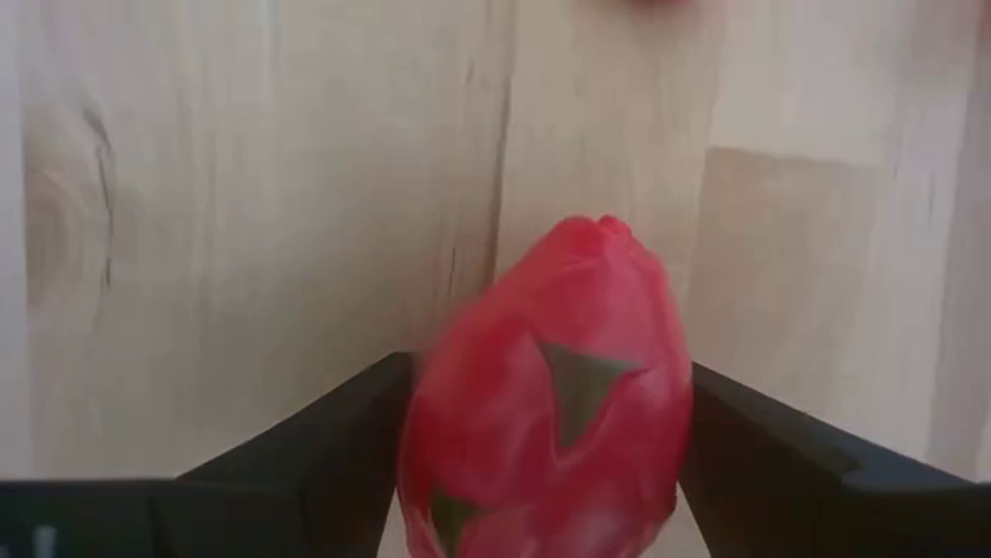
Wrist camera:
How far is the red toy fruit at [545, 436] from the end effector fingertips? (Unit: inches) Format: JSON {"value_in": 1.4}
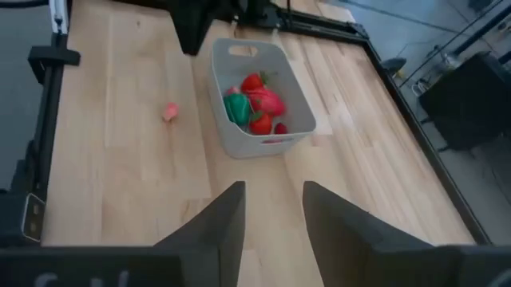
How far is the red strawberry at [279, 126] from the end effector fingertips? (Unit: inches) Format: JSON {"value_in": 14.1}
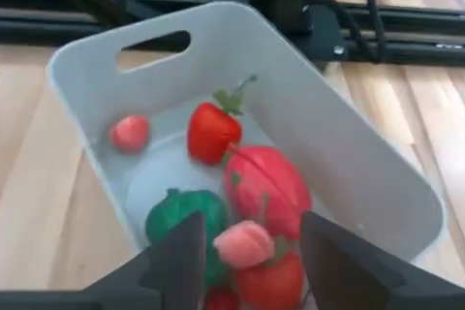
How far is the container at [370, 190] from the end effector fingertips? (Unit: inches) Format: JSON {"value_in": 4.1}
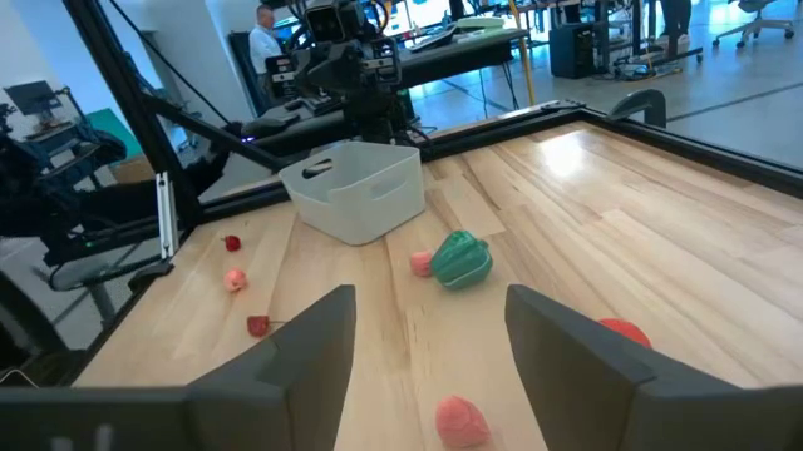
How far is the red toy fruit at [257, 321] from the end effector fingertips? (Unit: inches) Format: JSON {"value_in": 13.0}
